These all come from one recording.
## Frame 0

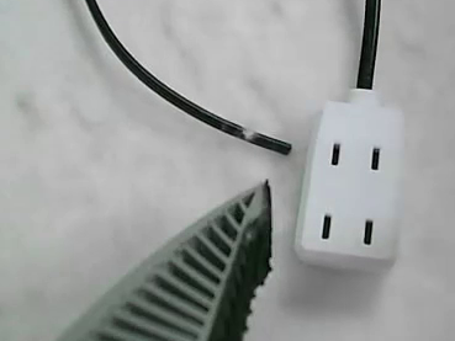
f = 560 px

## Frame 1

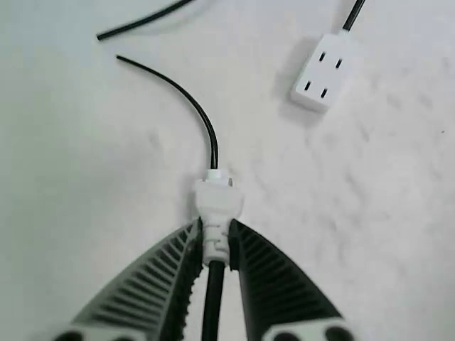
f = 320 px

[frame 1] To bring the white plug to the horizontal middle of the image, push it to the left.
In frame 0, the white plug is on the right.
